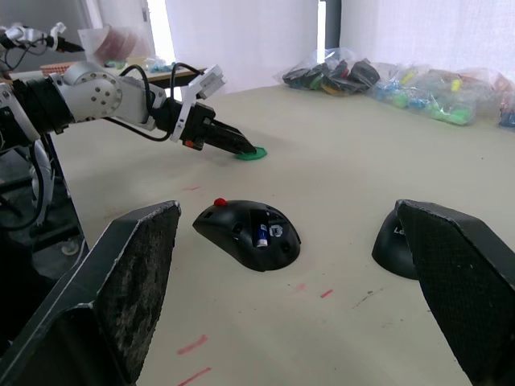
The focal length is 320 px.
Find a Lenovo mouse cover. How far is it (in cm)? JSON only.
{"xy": [249, 229], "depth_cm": 27.2}
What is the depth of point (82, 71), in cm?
34.9
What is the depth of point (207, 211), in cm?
31.1
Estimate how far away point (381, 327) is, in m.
0.196
